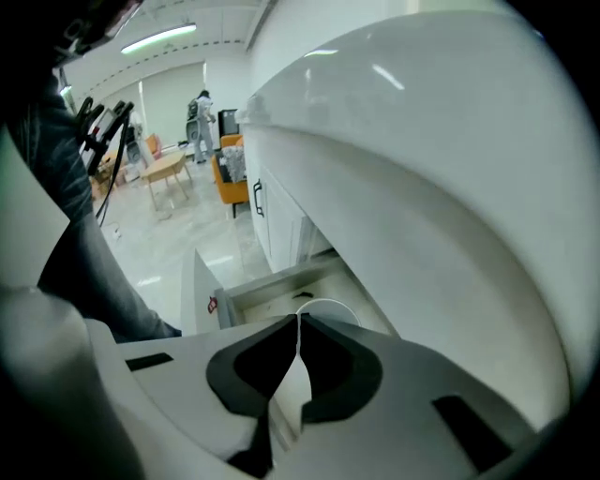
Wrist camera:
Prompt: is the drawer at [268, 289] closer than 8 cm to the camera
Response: no

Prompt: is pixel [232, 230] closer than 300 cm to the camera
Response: yes

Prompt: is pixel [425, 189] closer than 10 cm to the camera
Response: yes

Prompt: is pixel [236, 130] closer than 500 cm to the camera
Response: yes

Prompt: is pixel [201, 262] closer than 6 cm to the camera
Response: no

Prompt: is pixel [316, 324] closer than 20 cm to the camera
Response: yes

